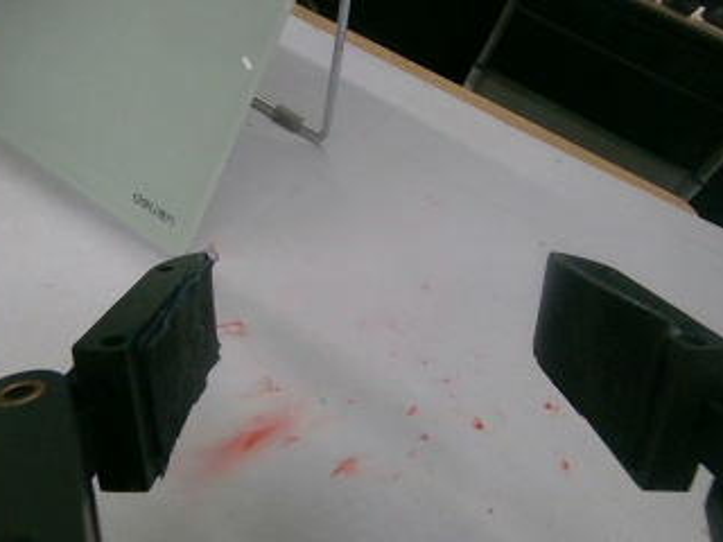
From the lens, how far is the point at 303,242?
0.768ft

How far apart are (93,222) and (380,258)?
0.130 m

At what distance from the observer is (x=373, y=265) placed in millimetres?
239

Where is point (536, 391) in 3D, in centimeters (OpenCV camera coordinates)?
(7.6, 5.3, 21.7)

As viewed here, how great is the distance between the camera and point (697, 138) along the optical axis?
60.69 inches

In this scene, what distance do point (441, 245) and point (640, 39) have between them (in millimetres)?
1574

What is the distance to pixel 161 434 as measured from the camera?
0.071 meters

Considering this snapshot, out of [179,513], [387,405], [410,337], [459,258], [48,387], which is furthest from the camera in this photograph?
[459,258]

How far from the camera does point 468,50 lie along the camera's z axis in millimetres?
1702

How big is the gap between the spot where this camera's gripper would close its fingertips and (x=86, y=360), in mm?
64

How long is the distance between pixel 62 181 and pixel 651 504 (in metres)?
0.276

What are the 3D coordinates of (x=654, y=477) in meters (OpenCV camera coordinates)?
(0.045, 0.032, 0.077)

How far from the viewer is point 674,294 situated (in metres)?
0.324

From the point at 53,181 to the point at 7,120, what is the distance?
3.5 cm

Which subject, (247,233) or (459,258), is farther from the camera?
(459,258)

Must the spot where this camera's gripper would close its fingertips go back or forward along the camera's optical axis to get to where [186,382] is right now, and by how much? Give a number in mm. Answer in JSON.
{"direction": "back", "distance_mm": 30}

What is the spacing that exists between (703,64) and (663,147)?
0.254 metres

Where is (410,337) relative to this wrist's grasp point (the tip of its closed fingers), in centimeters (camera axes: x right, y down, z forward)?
(1.7, 2.2, 10.1)

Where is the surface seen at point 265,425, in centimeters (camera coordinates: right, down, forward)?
(-3.2, 5.2, 16.2)

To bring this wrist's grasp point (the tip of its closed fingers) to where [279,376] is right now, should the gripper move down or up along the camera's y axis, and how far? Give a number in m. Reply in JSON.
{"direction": "down", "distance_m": 0.032}

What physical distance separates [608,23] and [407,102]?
1.425 m

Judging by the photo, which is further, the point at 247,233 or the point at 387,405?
the point at 247,233

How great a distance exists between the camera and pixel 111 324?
0.228ft

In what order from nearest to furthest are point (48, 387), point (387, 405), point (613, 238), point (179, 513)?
1. point (48, 387)
2. point (179, 513)
3. point (387, 405)
4. point (613, 238)

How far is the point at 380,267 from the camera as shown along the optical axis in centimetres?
24.0

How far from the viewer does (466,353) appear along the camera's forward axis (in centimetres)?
21.9

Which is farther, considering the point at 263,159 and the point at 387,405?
the point at 263,159
